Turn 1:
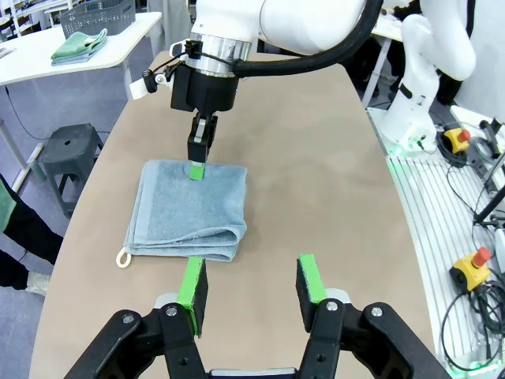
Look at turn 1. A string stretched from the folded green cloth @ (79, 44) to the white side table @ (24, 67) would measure 273 millimetres.
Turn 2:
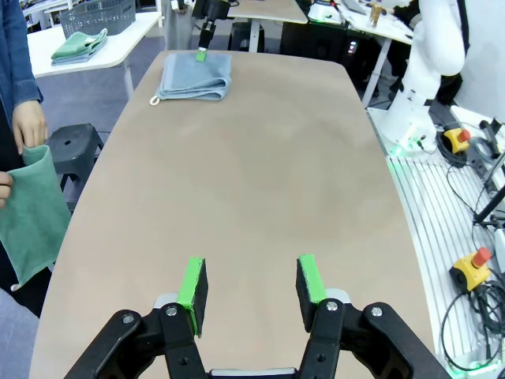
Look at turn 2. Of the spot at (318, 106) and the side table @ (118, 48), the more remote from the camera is the side table @ (118, 48).
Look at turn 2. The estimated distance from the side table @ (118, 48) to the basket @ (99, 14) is 225 millimetres.
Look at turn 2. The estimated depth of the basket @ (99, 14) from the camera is 872 millimetres.
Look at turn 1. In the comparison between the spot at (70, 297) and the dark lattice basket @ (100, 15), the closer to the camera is the spot at (70, 297).
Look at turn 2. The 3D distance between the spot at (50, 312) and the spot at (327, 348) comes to 424 millimetres.
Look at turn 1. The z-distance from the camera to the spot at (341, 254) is 428 millimetres.
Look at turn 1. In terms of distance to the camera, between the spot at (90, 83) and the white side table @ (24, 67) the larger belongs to the spot at (90, 83).
